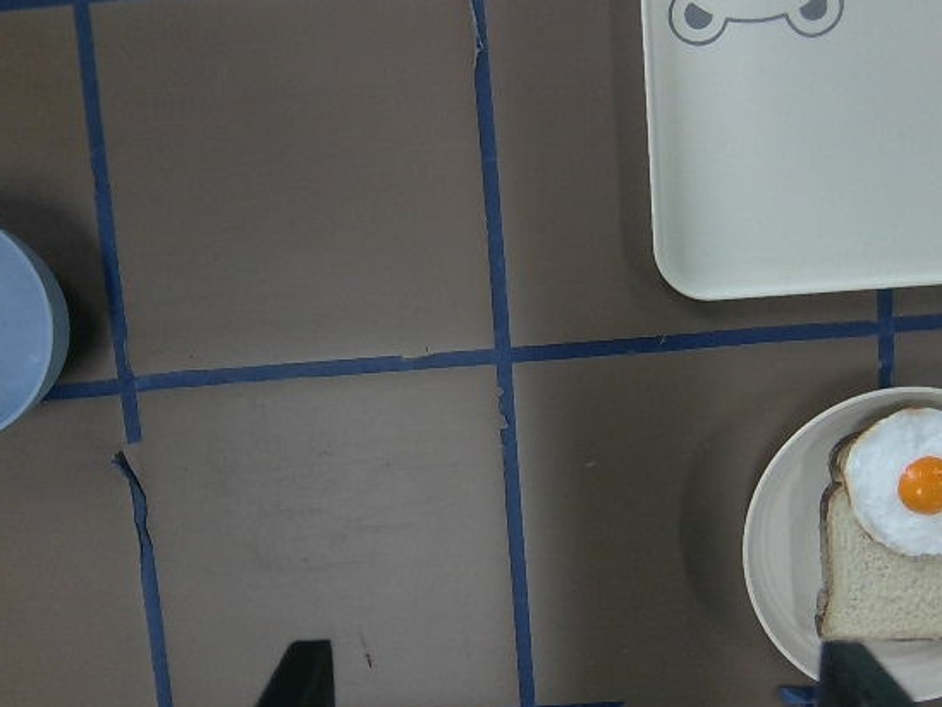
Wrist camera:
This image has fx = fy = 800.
What about the plate @ (781, 527), within 40 in of the jaw tips? Answer: Yes.
